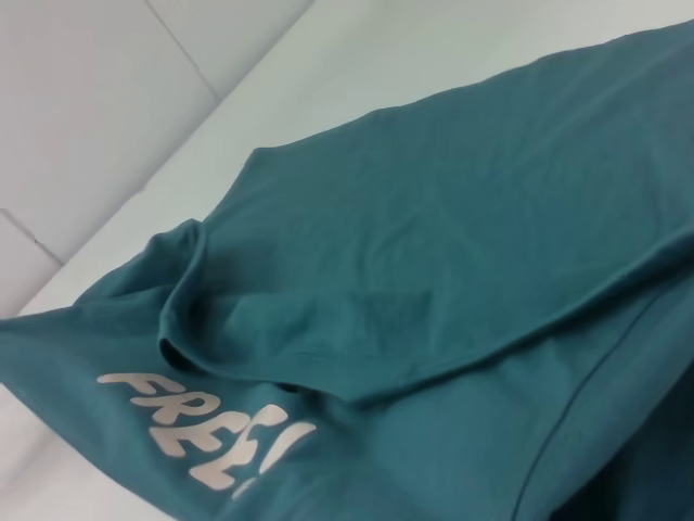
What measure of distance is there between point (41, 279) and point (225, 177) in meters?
0.33

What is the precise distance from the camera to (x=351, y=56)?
2.791 feet

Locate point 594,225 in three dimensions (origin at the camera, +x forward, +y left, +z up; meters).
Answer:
(0.347, -0.126, 0.020)

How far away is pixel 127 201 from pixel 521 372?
2.623 ft

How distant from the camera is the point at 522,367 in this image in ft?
0.98

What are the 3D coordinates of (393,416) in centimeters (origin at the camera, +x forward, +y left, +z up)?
(31.9, -1.9, -7.4)

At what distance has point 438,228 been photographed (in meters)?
0.43

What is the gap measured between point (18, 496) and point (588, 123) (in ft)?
1.59

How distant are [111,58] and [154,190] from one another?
0.710 feet

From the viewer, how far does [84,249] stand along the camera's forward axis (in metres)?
0.91

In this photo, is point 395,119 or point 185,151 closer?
point 395,119

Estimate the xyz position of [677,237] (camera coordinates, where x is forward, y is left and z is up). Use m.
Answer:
(0.306, -0.149, 0.012)

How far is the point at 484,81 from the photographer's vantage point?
0.55 metres

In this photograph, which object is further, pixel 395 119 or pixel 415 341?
pixel 395 119

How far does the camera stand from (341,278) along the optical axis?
441 millimetres

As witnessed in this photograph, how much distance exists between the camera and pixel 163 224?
0.79m

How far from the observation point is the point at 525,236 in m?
0.37

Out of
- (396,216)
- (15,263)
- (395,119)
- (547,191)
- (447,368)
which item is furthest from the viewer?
(15,263)

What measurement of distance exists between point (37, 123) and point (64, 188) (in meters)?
0.09

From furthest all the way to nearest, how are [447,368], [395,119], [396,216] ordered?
[395,119] > [396,216] > [447,368]

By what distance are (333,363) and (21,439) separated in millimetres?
351

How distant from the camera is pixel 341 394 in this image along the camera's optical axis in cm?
34.4
